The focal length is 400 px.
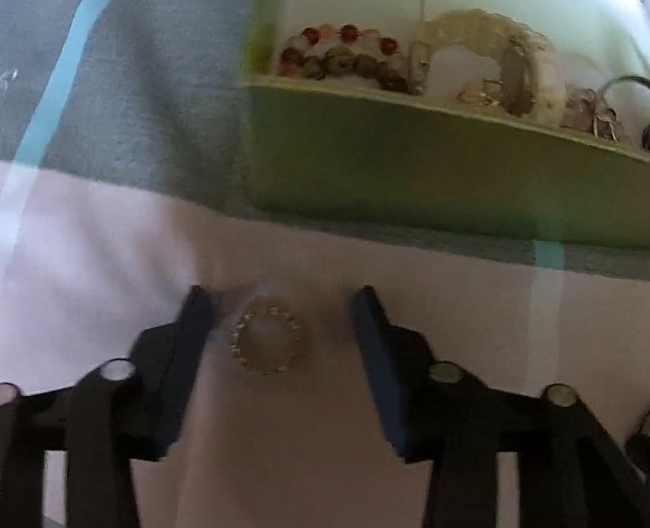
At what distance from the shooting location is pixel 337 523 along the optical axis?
11.5 centimetres

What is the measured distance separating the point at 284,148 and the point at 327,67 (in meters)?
0.073

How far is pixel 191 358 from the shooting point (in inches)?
3.71

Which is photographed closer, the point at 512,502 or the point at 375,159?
the point at 375,159

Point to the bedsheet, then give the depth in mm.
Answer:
(17, 143), 122 mm

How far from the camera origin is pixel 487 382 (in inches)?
5.10

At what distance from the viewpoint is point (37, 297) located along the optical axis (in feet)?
0.376

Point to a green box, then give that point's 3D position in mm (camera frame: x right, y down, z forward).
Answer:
(411, 169), at (20, -21, 90)

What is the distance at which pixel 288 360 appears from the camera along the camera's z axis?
123mm

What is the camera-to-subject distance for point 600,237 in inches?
5.21

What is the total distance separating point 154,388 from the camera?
7.6cm

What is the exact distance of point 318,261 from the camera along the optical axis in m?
0.130

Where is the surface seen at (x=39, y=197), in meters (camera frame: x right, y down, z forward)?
(-0.105, -0.021, 0.120)

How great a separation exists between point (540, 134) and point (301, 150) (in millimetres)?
51

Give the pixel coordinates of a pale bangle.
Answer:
(489, 53)

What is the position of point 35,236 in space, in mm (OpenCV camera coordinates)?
(-103, -6, 118)

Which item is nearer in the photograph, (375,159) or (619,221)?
(375,159)

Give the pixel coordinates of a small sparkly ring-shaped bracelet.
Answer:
(267, 335)

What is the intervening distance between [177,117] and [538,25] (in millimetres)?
189

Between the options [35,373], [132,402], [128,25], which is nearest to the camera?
[132,402]

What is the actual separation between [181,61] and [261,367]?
118mm
